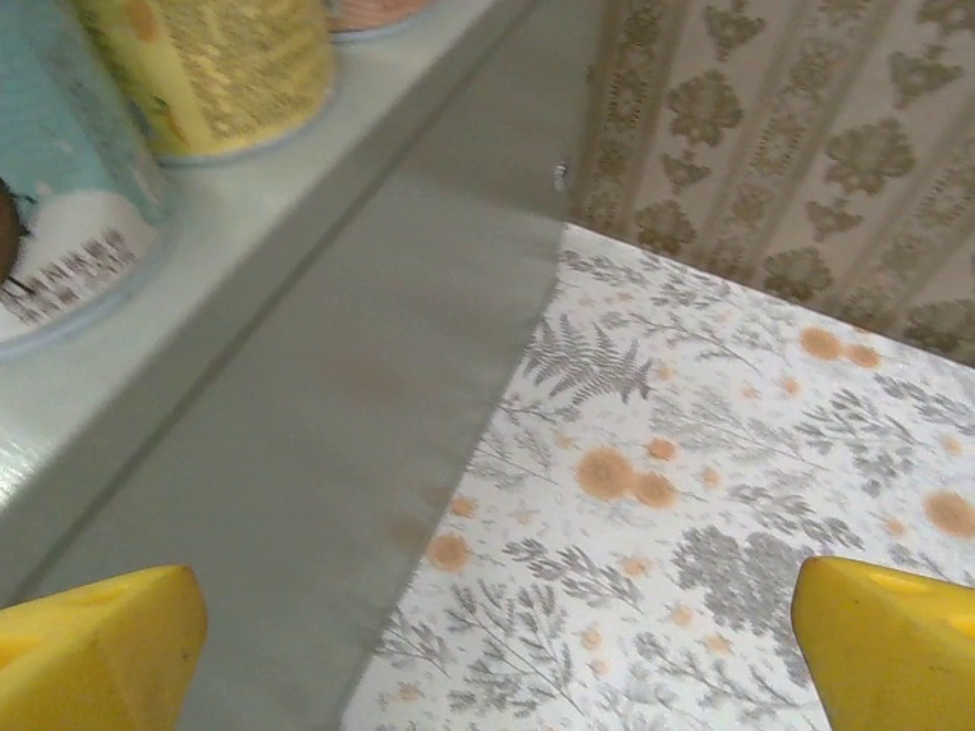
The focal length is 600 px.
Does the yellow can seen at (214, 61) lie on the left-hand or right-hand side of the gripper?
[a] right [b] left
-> b
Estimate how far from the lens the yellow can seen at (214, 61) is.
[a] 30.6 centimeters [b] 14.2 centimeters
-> b
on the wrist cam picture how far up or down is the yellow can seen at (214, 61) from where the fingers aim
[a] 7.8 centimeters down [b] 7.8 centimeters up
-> b
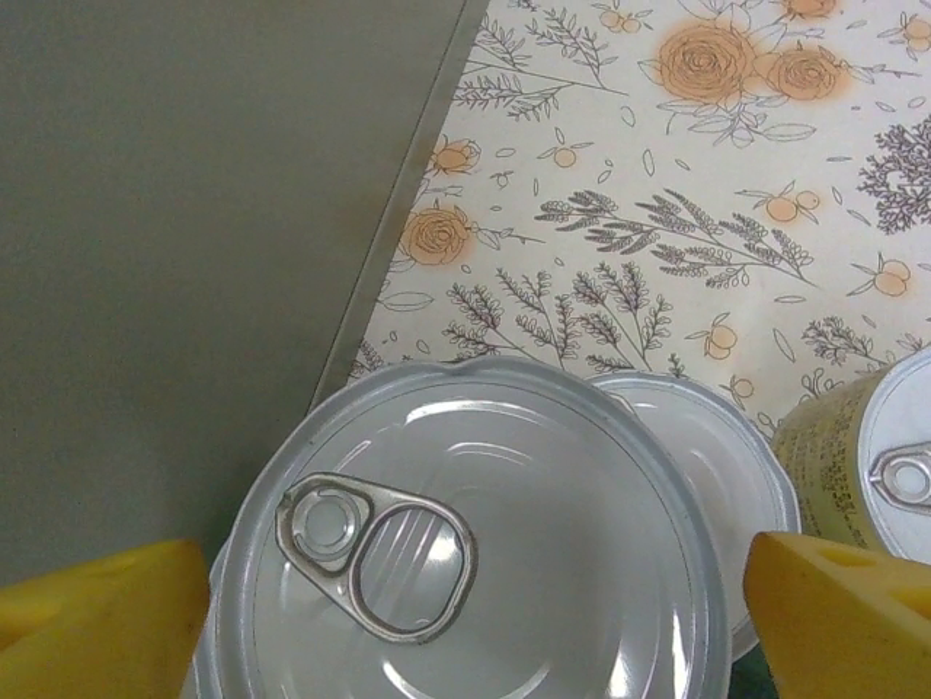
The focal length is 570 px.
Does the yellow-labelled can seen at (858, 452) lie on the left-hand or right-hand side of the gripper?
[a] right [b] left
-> a
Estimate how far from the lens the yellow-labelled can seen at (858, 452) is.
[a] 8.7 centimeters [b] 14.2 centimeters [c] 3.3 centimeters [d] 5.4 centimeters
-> b
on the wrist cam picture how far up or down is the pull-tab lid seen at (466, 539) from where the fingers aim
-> 1.0 centimeters up
